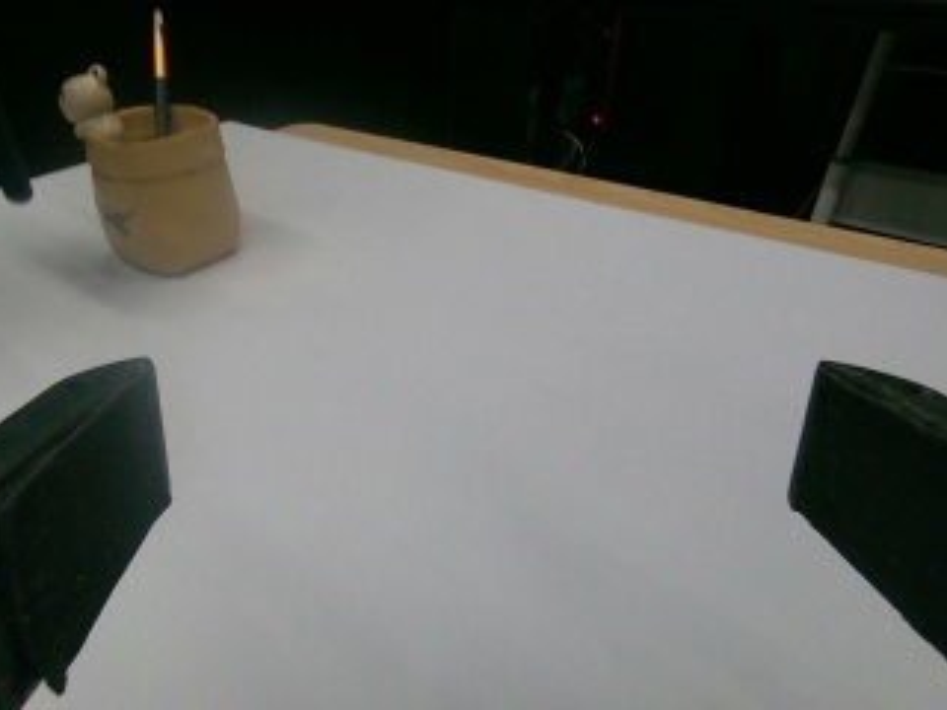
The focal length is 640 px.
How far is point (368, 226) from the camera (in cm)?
41.4
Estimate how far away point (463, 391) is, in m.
0.267
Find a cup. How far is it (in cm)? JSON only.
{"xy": [164, 187], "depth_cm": 33.7}
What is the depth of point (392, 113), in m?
1.453
